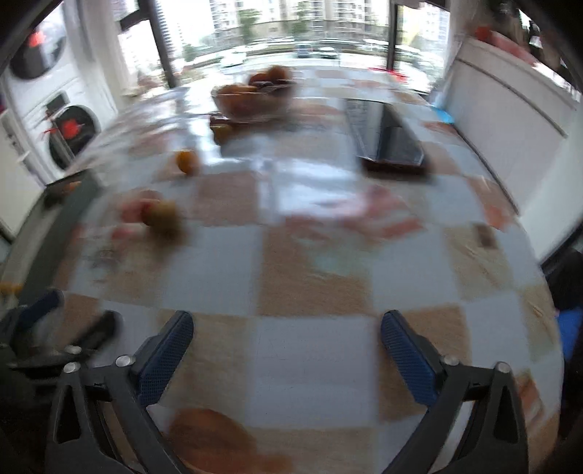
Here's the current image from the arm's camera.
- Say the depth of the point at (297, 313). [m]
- ~0.120 metres
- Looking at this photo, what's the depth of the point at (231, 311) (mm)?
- ~124 millimetres
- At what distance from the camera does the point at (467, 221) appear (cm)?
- ~14.1 centimetres
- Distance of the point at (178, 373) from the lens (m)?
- ~0.104 metres
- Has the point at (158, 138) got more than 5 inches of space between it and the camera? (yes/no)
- yes
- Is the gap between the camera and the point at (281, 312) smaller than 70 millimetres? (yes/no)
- no
